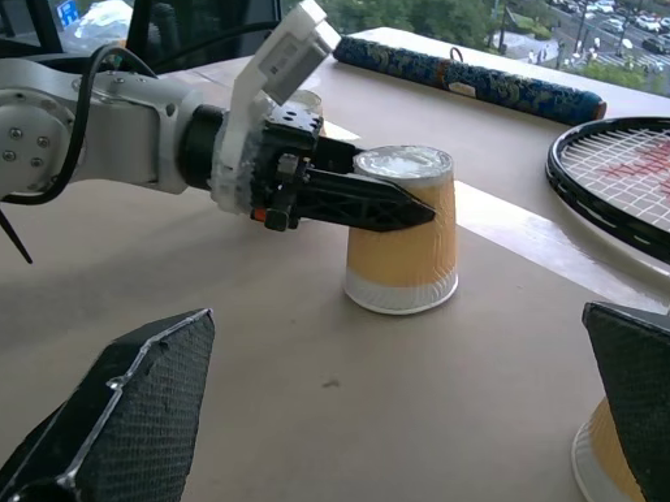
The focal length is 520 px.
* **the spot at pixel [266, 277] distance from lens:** 33.4 cm
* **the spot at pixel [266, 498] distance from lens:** 21.4 cm
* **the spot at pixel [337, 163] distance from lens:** 33.7 cm
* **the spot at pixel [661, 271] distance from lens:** 32.8 cm
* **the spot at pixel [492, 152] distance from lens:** 46.6 cm
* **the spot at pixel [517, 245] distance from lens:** 35.4 cm
